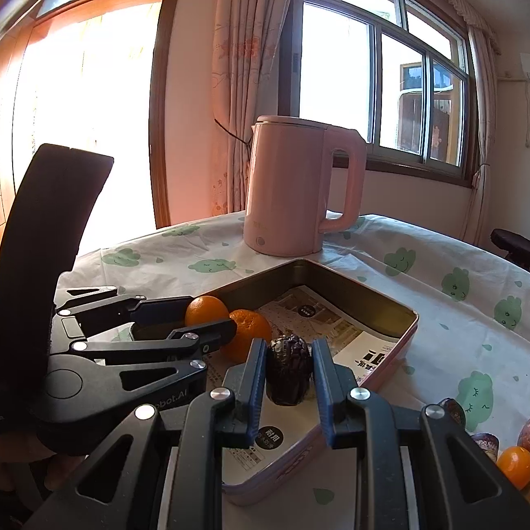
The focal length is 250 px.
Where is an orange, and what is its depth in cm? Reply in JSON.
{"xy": [204, 310], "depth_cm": 17.1}
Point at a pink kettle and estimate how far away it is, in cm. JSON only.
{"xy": [296, 188], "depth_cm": 34.7}
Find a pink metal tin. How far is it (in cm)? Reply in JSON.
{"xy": [361, 294], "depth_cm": 23.7}
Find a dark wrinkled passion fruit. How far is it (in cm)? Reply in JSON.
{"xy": [288, 369], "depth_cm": 10.9}
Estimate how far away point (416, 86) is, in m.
1.178
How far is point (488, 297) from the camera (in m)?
0.263
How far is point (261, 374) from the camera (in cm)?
9.5
